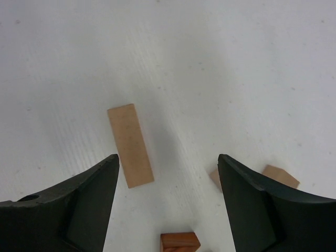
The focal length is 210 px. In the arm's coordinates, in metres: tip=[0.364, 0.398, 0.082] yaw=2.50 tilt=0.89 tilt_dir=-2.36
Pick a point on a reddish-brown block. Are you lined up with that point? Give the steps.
Reddish-brown block: pixel (180, 242)
Spot straight below the gripper: (157, 144)
Offset right in the image ≈ 0.023 m
Offset up in the image ≈ -0.105 m
Image right, in the arm's axes = (cos(yaw), sin(yaw)) = (cos(2.50), sin(2.50)) = (-0.801, 0.598)
Image up, in the arm's axes = (-sin(yaw), cos(yaw)) = (-0.598, -0.801)
Move = offset right · image right + offset up · image up = 0.023 · (-0.801, 0.598) + (-0.105) · (-0.598, -0.801) = (0.044, 0.098) m
New position = tip + move = (0.364, 0.398) + (0.044, 0.098) = (0.408, 0.496) m
Length of the move = √(0.044² + 0.098²) = 0.107 m
Lined up (within 0.02 m)? 0.107 ≥ 0.02, so no
